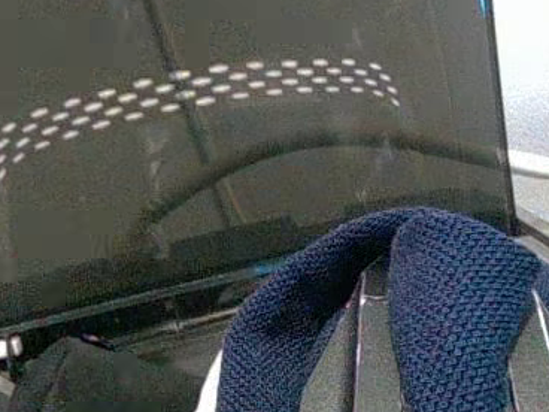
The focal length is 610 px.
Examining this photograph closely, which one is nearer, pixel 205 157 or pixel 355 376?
pixel 355 376

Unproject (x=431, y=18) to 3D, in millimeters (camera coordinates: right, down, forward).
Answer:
(110, -132, 409)

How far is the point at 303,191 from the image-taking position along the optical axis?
443mm

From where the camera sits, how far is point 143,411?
36.6 centimetres

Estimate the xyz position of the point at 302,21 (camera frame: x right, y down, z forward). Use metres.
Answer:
(0.019, -0.122, 0.397)

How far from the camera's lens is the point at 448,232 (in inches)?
3.26

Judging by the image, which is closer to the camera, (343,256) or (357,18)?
(343,256)

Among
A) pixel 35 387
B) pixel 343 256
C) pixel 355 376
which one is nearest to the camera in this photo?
pixel 355 376

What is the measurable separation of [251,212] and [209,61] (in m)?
0.111

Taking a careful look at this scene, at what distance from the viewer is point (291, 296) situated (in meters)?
0.104

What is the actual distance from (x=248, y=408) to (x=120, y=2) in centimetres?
33.6

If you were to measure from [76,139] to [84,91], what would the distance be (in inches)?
1.24

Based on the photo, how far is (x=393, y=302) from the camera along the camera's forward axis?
85 mm

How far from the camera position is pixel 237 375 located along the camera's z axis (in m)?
0.099

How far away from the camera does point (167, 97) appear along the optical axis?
40.4 cm

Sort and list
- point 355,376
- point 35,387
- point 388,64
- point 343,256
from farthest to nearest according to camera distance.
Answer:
point 388,64
point 35,387
point 343,256
point 355,376

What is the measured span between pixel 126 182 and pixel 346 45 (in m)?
0.175

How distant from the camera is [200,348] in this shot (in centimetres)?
40.7

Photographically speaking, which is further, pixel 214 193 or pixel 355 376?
pixel 214 193

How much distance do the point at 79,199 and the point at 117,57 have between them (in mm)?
97

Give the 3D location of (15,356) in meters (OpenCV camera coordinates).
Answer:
(-0.160, 0.093, 0.404)

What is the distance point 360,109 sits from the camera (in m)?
0.426

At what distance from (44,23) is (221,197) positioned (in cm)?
15.5
